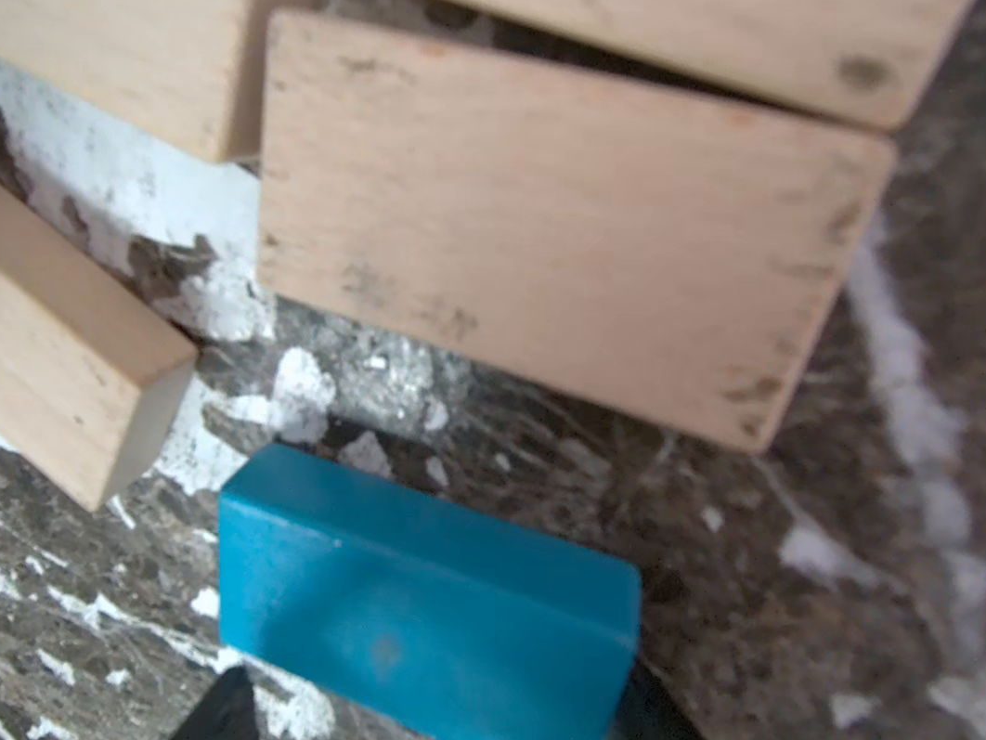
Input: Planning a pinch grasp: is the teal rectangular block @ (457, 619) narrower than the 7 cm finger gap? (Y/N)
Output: Y
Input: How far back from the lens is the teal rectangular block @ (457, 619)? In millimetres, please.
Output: Approximately 85 mm
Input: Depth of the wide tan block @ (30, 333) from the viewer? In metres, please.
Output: Approximately 0.094 m
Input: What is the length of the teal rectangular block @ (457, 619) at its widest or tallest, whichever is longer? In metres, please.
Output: Approximately 0.060 m
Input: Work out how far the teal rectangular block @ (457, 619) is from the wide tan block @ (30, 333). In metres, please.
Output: Approximately 0.074 m
